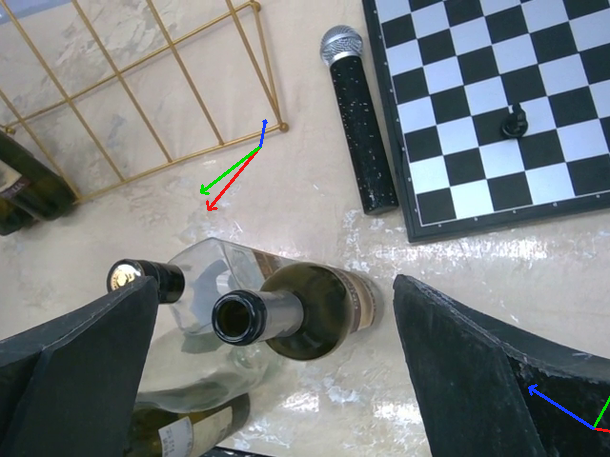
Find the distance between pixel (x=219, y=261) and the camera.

approximately 32 cm

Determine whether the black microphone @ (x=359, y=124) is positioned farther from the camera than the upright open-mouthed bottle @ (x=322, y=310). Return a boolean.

true

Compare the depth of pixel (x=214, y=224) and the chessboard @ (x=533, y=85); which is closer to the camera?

the chessboard @ (x=533, y=85)

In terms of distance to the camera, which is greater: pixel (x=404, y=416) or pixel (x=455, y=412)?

pixel (x=404, y=416)

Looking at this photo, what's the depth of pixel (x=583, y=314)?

approximately 41 cm

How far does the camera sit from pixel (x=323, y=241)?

approximately 50 cm

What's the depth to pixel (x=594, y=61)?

approximately 42 cm

